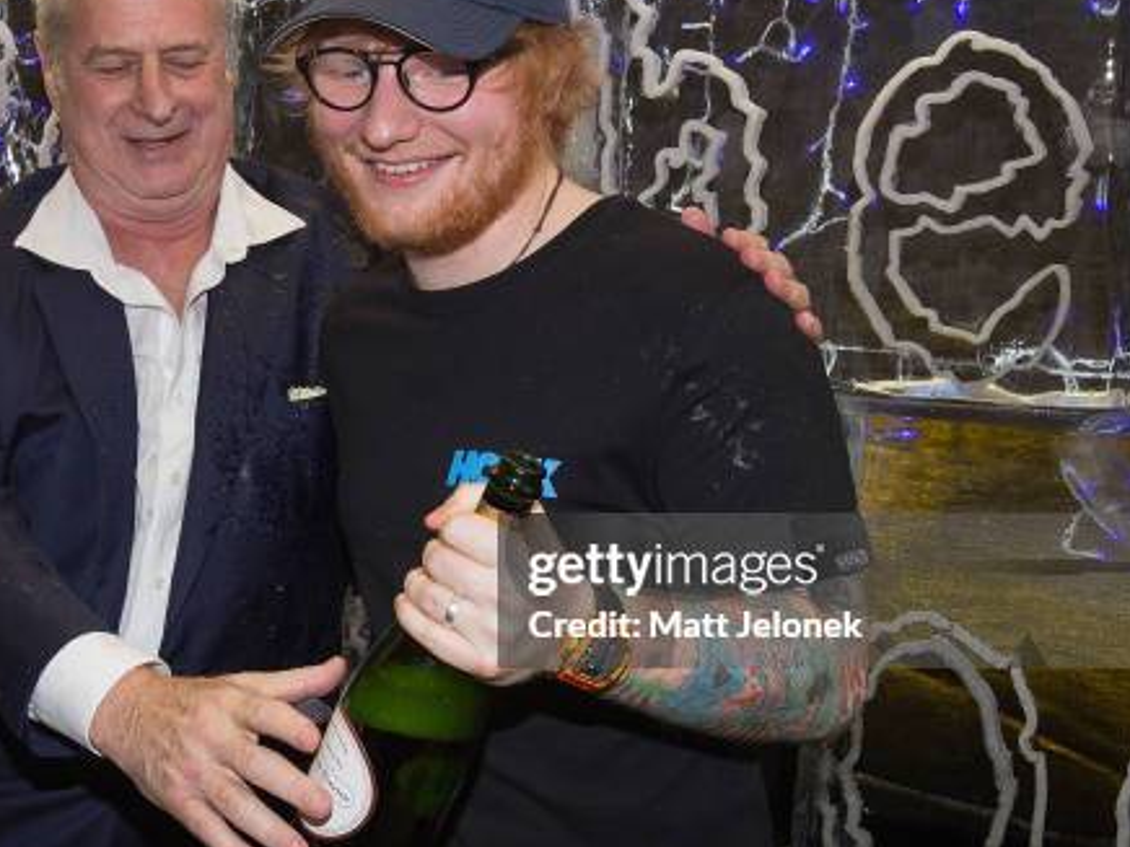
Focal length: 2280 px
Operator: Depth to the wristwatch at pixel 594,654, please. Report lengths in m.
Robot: Estimated at 1.30 m.
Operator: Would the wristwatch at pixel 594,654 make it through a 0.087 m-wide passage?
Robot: yep
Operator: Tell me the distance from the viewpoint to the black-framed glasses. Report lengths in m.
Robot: It's 1.48 m away.
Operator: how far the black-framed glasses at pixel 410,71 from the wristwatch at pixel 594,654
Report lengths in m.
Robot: I get 0.42 m.
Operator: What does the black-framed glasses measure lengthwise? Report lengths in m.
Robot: I'd say 0.13 m.
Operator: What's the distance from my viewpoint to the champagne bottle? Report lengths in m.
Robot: 1.48 m from the camera.
